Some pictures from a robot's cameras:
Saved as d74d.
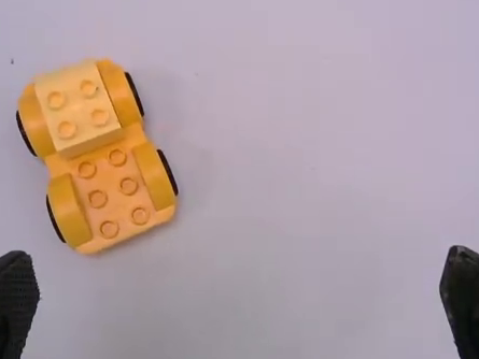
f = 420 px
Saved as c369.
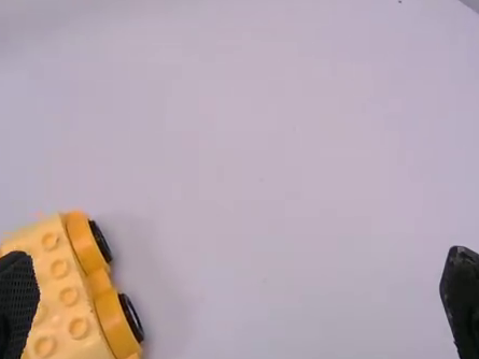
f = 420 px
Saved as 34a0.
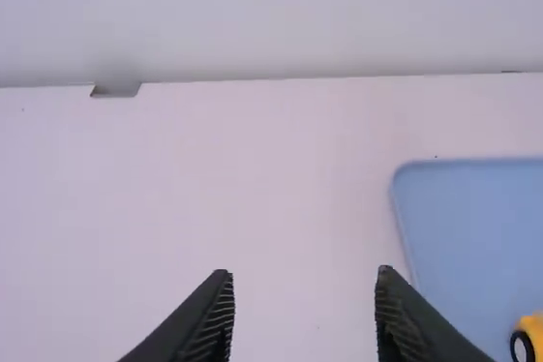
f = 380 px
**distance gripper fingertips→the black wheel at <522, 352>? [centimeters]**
About 26.5 cm from the black wheel at <522, 352>.

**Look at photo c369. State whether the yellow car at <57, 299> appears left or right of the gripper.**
Going by the photo, left.

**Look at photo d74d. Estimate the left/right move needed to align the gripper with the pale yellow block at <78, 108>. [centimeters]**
Close to 7.6 cm left.

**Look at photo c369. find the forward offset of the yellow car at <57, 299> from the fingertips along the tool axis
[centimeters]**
Looks like 7.2 cm.

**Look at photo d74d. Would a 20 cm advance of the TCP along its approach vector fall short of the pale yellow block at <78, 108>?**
no

